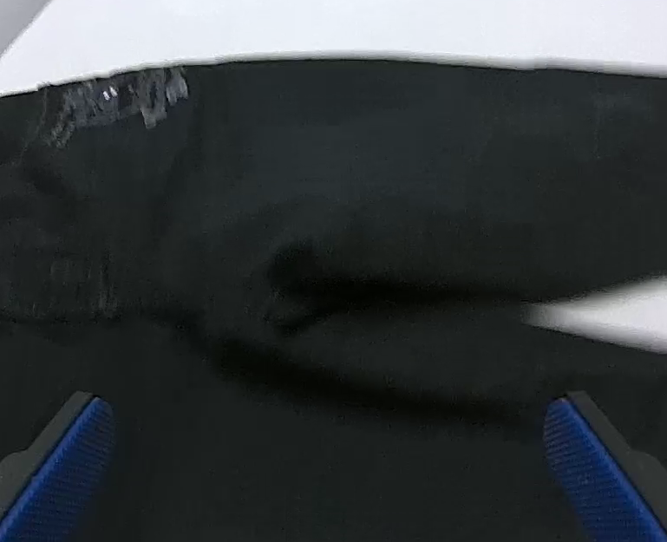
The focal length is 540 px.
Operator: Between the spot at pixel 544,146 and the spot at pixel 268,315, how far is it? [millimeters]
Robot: 191
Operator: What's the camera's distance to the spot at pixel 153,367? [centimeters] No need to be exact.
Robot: 21
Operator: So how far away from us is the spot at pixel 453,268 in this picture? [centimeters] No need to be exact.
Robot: 24
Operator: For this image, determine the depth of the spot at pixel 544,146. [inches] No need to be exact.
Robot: 12
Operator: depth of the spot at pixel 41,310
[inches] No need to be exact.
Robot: 9
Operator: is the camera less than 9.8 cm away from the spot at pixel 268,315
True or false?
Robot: False.
